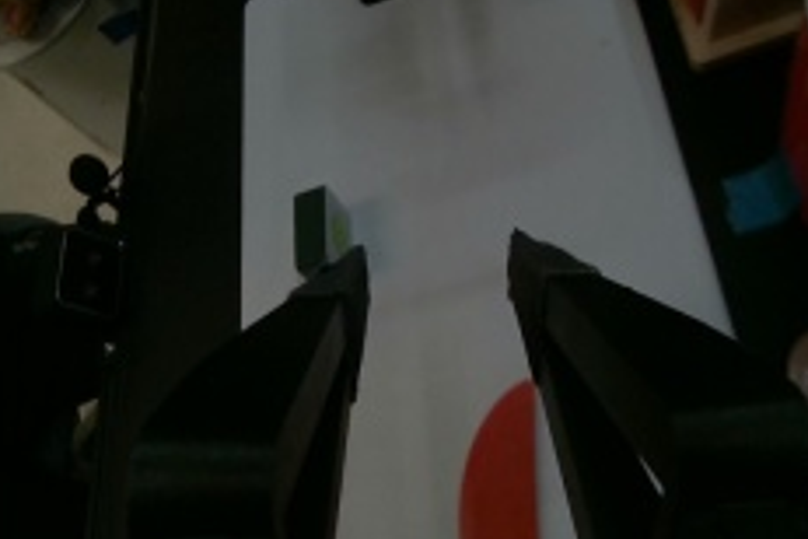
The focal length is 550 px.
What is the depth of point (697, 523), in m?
0.070
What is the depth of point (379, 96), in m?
0.380
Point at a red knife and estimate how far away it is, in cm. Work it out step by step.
Location: (522, 509)
Edges: (458, 517), (535, 514)
Size in the image = √((535 - 458)² + (517 - 514)²) = 77 px
True size ≈ 3.8 cm
Distance = focal length · true size / size in the image = 550 · 3.8 / 77 = 27.1 cm
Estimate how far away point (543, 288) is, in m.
0.117
